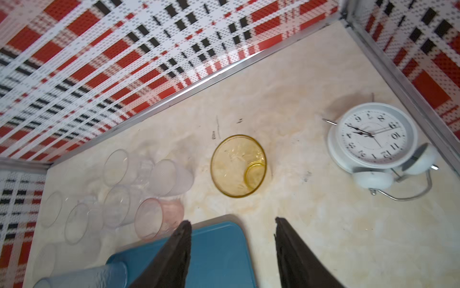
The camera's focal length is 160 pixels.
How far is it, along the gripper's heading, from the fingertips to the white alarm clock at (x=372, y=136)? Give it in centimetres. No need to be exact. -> About 17 centimetres
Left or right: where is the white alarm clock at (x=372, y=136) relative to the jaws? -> Right
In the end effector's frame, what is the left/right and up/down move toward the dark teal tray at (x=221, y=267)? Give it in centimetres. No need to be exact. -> Left: 2 centimetres; down: 26 centimetres
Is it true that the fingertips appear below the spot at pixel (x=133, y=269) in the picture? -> No
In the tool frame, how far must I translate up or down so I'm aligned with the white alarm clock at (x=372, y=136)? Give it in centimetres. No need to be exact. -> Down: 2 centimetres
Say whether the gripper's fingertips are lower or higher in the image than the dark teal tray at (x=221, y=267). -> Higher
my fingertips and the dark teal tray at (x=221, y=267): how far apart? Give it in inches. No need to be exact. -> About 11 inches
